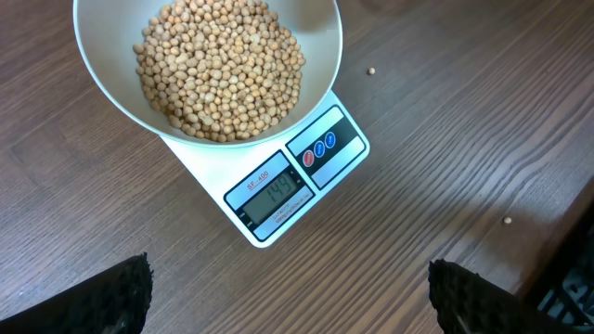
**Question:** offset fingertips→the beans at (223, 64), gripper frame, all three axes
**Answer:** Left: 5.8 cm, then up: 4.1 cm, then forward: 17.5 cm

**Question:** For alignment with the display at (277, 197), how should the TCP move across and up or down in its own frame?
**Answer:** Left: 1.9 cm, then down: 7.3 cm

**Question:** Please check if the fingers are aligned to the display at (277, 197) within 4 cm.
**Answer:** No

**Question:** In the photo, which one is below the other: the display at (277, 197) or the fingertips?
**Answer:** The fingertips

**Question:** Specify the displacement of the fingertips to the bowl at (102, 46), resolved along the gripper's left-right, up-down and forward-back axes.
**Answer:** Left: 12.4 cm, then up: 5.8 cm, then forward: 13.4 cm

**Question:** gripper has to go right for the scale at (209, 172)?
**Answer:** No

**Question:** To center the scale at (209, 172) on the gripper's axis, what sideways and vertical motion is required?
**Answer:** Left: 7.5 cm, then down: 4.4 cm

